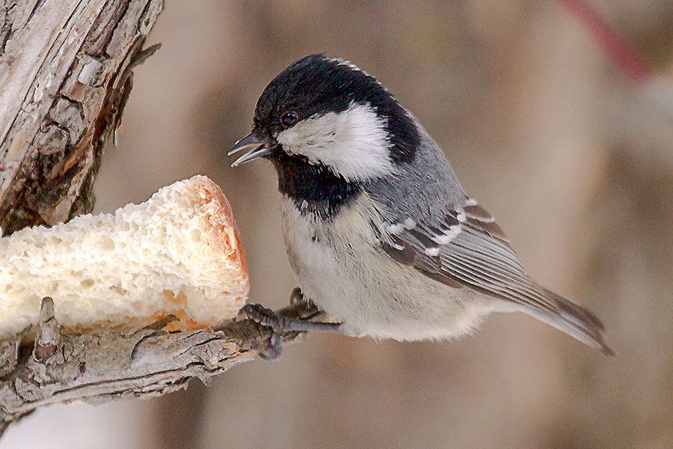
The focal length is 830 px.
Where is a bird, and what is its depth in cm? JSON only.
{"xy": [383, 218], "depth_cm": 17.5}
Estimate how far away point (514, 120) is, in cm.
24.9
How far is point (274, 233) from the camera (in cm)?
24.8
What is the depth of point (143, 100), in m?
0.23
